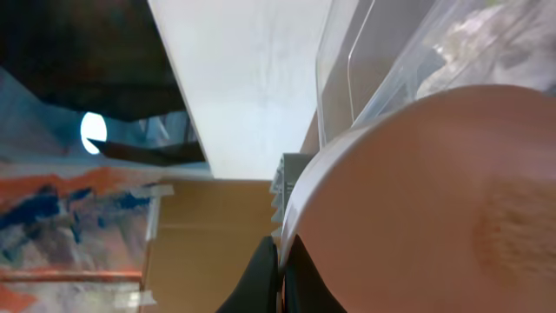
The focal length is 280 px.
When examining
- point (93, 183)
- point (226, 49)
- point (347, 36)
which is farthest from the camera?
point (93, 183)

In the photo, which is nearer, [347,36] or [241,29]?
[347,36]

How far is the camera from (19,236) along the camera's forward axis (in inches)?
47.54

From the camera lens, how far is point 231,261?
3.856 ft

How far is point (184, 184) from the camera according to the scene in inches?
50.30

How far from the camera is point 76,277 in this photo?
1.16m

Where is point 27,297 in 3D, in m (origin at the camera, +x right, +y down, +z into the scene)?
(-1.007, 0.579, 1.137)

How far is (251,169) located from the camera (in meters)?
1.20

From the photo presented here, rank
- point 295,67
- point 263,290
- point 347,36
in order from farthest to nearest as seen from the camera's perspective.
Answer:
point 295,67 → point 347,36 → point 263,290

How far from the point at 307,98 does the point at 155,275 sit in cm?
97.0

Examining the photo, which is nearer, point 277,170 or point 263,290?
point 263,290

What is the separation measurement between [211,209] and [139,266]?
0.37 m

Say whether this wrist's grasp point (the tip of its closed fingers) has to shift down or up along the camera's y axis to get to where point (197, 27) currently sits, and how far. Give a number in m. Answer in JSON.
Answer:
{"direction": "up", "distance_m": 0.276}

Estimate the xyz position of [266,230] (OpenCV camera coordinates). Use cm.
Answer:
(-3.9, 32.7, 122.0)

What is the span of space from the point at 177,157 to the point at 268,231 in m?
0.51

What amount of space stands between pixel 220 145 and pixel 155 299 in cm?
69.5

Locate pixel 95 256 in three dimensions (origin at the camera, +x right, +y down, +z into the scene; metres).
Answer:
(-0.762, 0.428, 1.186)

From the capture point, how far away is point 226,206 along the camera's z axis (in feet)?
4.12

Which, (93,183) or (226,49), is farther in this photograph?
(93,183)

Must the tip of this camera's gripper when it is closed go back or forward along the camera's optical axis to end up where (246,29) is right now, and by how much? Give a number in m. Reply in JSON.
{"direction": "forward", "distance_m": 0.434}

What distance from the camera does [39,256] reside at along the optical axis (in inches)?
46.65

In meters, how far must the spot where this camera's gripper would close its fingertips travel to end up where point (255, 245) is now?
1.16

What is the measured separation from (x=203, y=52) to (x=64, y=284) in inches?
46.49

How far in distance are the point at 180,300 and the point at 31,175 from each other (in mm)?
910

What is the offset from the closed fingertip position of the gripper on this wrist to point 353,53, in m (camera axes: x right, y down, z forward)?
(0.076, -0.135, 0.181)

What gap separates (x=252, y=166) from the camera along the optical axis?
1166 millimetres

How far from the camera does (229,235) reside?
1.21 m
